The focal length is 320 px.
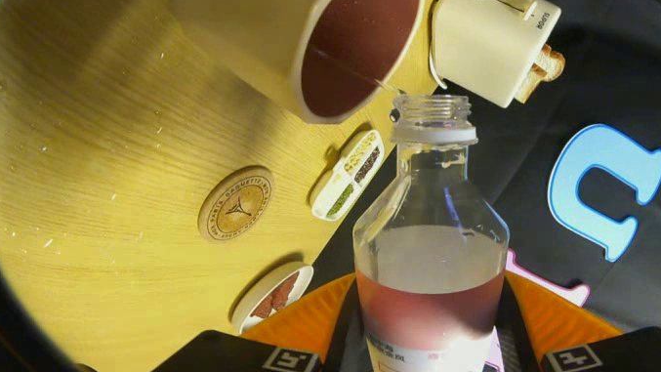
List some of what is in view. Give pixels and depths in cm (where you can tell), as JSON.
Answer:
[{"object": "round wooden coaster", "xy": [235, 204], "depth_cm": 29.8}, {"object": "cream cup", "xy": [291, 19], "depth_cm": 7.7}, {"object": "cream toaster", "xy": [494, 35], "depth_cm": 30.9}, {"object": "clear glass bottle", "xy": [432, 247]}, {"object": "wooden table", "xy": [96, 101]}]

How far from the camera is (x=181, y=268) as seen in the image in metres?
0.28

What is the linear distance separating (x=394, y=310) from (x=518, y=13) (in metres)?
0.41

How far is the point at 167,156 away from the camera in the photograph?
0.20 meters

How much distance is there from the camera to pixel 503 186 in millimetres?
590

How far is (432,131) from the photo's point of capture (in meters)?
0.10

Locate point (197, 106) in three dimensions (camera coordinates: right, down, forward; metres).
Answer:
(-0.093, -0.054, 0.198)

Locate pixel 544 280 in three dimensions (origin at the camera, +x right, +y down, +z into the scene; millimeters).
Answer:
(436, 259, 557)

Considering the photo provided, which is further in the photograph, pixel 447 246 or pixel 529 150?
pixel 529 150

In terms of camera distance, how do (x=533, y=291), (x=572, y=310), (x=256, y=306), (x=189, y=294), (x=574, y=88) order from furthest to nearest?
1. (x=574, y=88)
2. (x=256, y=306)
3. (x=189, y=294)
4. (x=533, y=291)
5. (x=572, y=310)

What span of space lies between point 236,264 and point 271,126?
0.20 meters

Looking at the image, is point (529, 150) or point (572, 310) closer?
point (572, 310)

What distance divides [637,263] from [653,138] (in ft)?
1.21

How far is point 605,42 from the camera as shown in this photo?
50.4cm

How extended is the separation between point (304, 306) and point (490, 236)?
0.08 m

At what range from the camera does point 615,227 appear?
1.652ft

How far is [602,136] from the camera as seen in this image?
0.52 m

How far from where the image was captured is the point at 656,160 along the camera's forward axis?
46.4 cm
